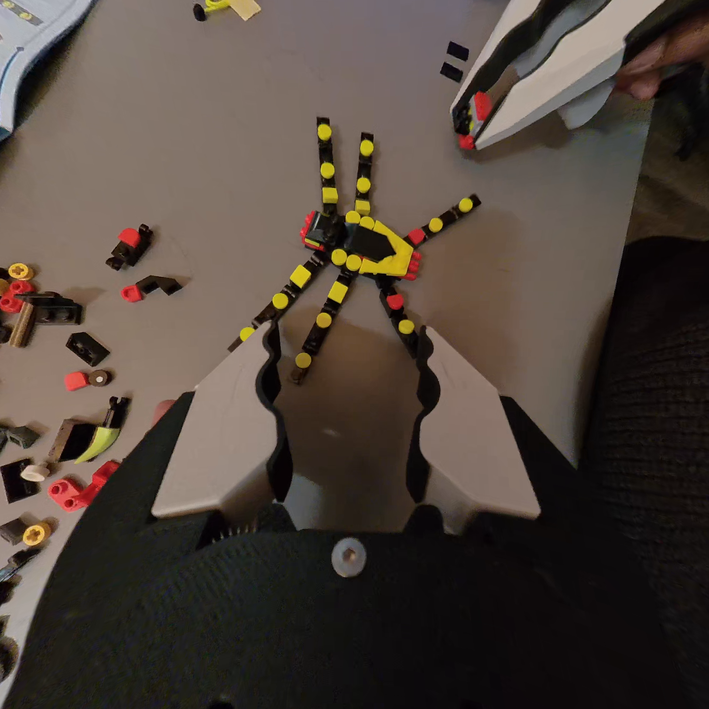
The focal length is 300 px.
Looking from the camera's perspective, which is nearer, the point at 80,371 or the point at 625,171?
the point at 80,371

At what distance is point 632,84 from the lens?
17.4 centimetres

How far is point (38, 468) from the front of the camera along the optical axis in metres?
0.125

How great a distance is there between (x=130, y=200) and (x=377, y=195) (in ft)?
0.450

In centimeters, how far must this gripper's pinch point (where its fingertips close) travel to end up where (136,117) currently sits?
17.1

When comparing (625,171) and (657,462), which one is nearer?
(657,462)

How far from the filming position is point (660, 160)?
1.293 metres

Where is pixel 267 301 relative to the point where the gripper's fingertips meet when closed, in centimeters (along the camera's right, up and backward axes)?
(-4.7, 1.4, -0.9)

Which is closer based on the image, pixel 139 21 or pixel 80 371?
pixel 80 371

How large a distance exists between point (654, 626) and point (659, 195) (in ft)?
6.143

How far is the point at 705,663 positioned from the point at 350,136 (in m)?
0.301

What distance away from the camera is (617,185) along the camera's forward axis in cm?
22.5

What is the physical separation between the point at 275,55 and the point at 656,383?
28.9 centimetres

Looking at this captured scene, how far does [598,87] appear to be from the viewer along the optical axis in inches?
6.43

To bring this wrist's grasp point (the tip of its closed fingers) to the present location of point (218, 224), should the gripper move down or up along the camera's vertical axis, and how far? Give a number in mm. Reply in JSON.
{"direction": "up", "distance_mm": 57}

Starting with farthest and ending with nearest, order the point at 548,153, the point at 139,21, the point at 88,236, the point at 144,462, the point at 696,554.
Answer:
the point at 548,153 → the point at 139,21 → the point at 88,236 → the point at 696,554 → the point at 144,462

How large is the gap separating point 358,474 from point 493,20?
1.152 ft

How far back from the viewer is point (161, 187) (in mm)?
162

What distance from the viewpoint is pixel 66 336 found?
0.141 m

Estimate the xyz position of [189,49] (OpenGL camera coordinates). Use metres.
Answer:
(-0.100, 0.185, -0.181)

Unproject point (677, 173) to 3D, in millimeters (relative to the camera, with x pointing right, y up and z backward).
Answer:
(1408, 791, -1298)

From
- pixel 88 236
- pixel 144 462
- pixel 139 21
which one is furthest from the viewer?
pixel 139 21

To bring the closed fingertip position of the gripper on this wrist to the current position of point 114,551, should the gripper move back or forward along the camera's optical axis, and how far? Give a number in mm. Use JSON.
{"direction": "back", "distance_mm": 98}

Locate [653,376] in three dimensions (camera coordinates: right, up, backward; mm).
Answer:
(149, -11, -148)

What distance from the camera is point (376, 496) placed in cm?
15.3

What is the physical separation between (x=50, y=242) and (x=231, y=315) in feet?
0.305

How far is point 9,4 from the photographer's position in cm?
16.1
